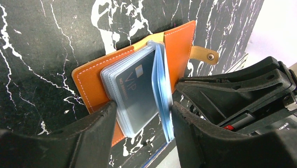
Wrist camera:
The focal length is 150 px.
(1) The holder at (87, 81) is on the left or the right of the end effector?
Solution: left
